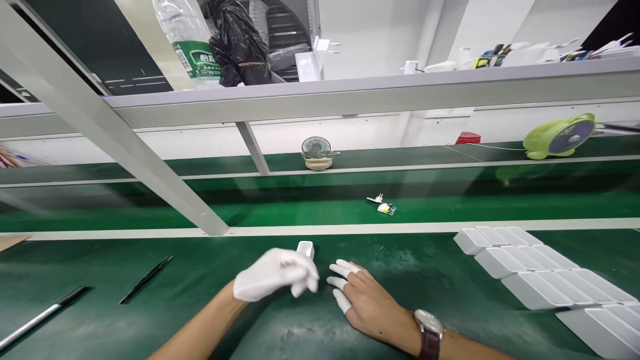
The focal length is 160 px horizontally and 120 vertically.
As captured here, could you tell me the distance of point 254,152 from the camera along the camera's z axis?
2.425 feet

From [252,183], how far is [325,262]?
1.929 feet

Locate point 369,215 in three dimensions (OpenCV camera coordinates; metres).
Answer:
(0.155, 0.152, 0.521)

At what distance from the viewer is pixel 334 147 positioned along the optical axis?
2738 mm

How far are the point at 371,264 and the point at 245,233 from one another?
1.218 ft

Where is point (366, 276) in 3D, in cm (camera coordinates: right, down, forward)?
(8.9, 25.6, 31.8)

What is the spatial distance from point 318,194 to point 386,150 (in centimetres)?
75.8

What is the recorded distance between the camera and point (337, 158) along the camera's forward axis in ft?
3.547

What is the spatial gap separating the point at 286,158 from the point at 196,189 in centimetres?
47.3

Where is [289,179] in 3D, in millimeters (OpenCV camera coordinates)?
(-169, -10, 800)

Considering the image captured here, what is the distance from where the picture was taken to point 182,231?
496 millimetres

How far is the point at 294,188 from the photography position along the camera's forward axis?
2.318ft

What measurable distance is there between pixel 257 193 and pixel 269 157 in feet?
1.269

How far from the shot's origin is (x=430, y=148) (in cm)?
115.8

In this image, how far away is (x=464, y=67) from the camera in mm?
263

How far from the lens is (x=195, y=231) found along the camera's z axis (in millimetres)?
493

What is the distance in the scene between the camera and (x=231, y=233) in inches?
19.44
